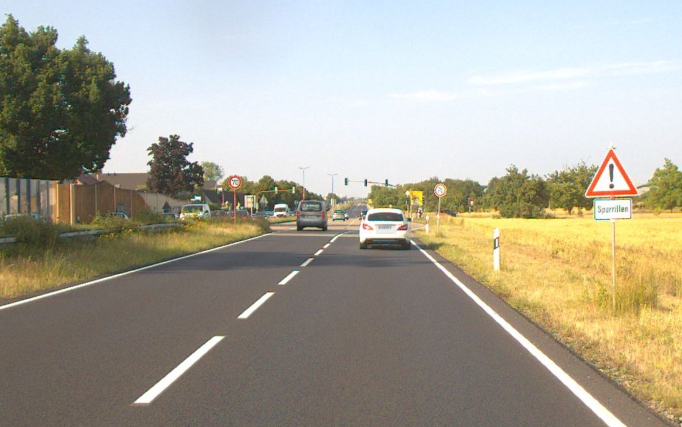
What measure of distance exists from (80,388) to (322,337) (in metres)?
3.83

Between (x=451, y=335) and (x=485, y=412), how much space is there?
15.1 feet

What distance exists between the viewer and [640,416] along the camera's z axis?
293 inches

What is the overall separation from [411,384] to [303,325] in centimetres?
450

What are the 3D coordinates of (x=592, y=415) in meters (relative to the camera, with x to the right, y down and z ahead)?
(1.89, 1.45, 7.51)

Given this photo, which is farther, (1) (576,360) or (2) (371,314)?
(2) (371,314)

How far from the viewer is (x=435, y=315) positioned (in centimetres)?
1452

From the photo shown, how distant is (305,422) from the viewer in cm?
729

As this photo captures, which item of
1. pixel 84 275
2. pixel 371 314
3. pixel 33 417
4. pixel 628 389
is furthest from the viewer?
pixel 84 275

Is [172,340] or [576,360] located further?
[172,340]

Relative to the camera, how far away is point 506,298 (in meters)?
17.3

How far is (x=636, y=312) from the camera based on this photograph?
15236mm

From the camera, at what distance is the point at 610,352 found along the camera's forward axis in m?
11.0

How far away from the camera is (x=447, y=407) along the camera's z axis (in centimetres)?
781

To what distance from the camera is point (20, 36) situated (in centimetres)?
7641

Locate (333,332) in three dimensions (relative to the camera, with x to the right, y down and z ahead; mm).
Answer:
(-85, 1363, 12161)

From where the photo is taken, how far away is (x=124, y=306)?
15.7 m

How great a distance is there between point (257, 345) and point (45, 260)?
11521mm

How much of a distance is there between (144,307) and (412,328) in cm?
460

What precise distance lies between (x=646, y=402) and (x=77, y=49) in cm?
7608

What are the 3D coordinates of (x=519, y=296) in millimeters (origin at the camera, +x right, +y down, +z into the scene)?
(2971, 1315, 16712)

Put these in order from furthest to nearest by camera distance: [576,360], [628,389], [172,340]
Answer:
[172,340] → [576,360] → [628,389]

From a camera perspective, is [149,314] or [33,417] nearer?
[33,417]
